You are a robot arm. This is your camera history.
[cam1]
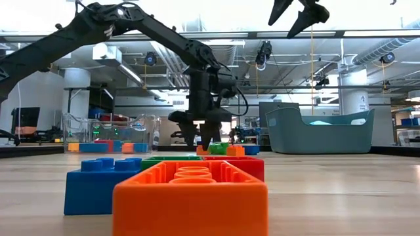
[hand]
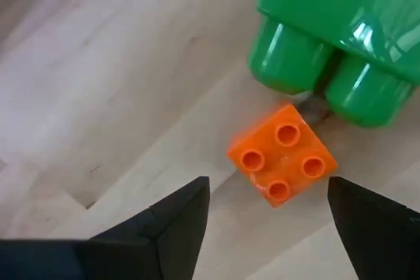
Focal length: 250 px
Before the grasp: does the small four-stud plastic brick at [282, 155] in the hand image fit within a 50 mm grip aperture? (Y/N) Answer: Y
